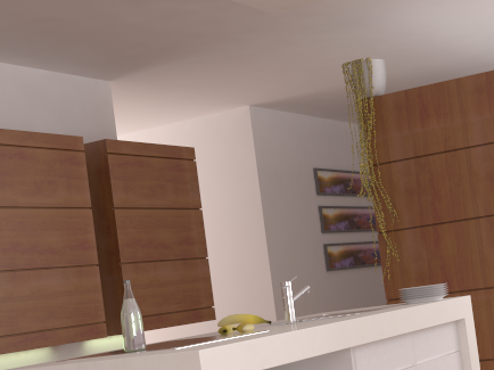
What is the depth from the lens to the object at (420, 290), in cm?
470.4
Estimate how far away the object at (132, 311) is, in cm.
327.1
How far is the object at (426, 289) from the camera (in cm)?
470.5
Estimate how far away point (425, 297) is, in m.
4.693
